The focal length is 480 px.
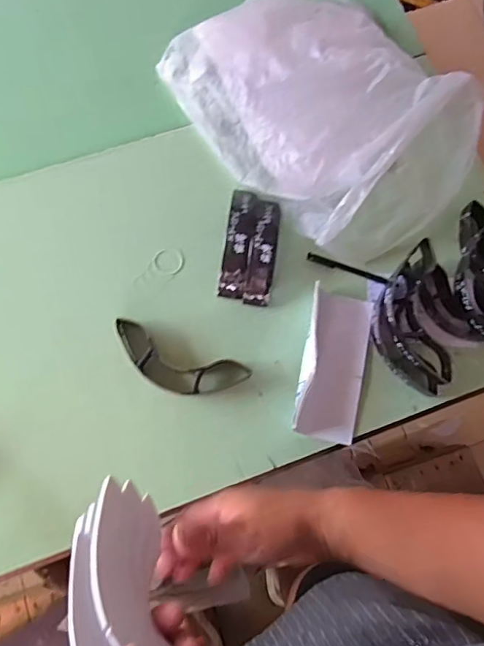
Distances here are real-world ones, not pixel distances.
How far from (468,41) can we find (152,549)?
6.104 ft

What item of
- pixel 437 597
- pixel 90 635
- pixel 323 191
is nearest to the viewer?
pixel 90 635

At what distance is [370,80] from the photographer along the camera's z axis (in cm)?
63.8

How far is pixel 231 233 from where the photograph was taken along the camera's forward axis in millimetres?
643

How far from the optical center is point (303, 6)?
69.7cm

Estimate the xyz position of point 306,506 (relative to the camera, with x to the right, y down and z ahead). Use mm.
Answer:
(49, 138, 369)

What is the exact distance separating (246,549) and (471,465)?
43.63 inches

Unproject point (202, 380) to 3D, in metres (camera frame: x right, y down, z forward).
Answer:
(-0.053, 0.076, 0.645)

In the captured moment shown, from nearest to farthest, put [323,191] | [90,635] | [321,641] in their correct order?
[90,635], [321,641], [323,191]

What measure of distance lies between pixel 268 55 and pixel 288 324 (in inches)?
14.75

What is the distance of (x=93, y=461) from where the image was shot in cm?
67.0

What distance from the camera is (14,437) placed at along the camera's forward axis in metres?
0.657

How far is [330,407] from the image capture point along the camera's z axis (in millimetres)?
663

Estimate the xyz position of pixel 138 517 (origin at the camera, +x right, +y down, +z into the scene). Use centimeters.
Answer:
(-8.5, 15.9, 39.6)

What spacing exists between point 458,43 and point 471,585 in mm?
1797

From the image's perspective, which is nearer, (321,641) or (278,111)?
(321,641)

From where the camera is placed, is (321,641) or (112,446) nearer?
(321,641)

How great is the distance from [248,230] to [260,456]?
303 mm

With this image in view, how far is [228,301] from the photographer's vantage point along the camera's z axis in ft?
2.228

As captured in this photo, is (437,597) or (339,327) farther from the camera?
(339,327)

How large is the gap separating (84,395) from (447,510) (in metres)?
0.500

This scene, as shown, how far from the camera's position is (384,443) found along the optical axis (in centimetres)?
140.6

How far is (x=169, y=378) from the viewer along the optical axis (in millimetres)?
636
